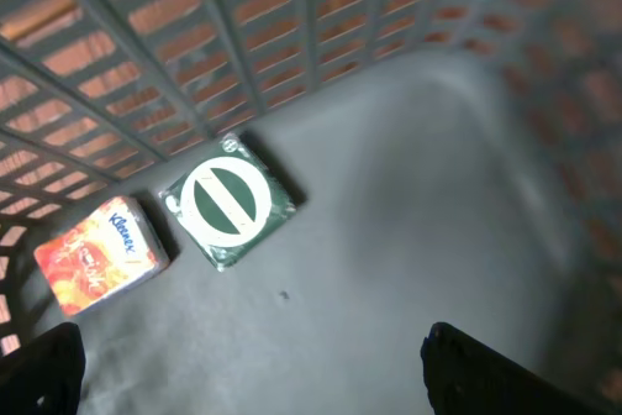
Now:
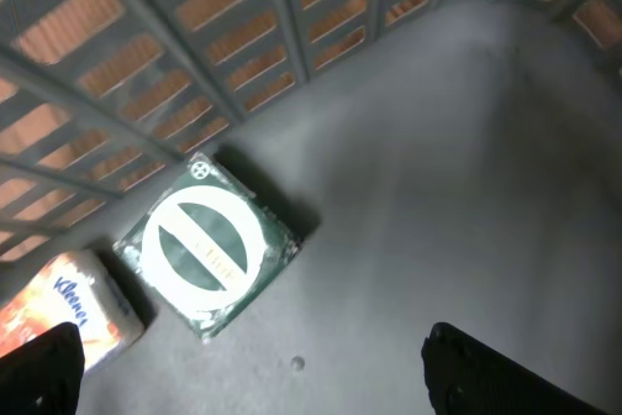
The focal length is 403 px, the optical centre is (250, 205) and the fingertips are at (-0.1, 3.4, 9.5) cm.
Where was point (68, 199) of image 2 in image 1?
[133, 154]
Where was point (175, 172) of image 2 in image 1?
[210, 145]
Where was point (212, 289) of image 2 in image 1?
[229, 232]
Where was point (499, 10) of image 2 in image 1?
[452, 59]
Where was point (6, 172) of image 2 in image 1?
[108, 127]
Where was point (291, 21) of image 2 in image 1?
[311, 50]
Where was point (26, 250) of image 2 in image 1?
[89, 191]
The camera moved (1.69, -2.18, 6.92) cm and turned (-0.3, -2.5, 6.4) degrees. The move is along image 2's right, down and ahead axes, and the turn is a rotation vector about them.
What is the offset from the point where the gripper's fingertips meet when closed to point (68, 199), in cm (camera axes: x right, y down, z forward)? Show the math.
Same point in image 1: (133, 154)
Lens distortion: small
Without the rotation = (133, 154) rotated by (0.3, 2.5, -6.4) degrees = (147, 165)
Shift in x = 147 - 68 = 79 px
Pixels from centre = 147 - 250 = -103 px
Depth = (focal length · move right - pixels from centre · move ahead) / shift = (403 · 1.69 - (-103) · 6.92) / 79 = (681.07 - (-712.76)) / 79 = 1393.83 / 79 = 17.6 cm
Right of the camera = (x - centre x) · depth / focal length = (68 - 250) · 17.6 / 403 = -7.9 cm
Down from the camera = (y - centre y) · depth / focal length = (199 - 205) · 17.6 / 403 = -0.3 cm
Offset = (right, down, depth) - fingertips = (-7.9, -0.3, 17.6) - (-0.1, 3.4, 9.5) = (-7.8, -3.7, 8.1) cm
Between the fingers? no
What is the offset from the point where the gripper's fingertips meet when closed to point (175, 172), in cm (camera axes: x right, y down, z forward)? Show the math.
Same point in image 1: (210, 145)
Lens distortion: small
Without the rotation = (210, 145) rotated by (0.3, 2.5, -6.4) degrees = (221, 147)
Shift in x = 221 - 175 = 46 px
Pixels from centre = 221 - 250 = -29 px
Depth = (focal length · move right - pixels from centre · move ahead) / shift = (403 · 1.69 - (-29) · 6.92) / 46 = (681.07 - (-200.68)) / 46 = 881.75 / 46 = 19.2 cm
Right of the camera = (x - centre x) · depth / focal length = (175 - 250) · 19.2 / 403 = -3.6 cm
Down from the camera = (y - centre y) · depth / focal length = (172 - 205) · 19.2 / 403 = -1.6 cm
Offset = (right, down, depth) - fingertips = (-3.6, -1.6, 19.2) - (-0.1, 3.4, 9.5) = (-3.5, -5.0, 9.7) cm
Between the fingers? no
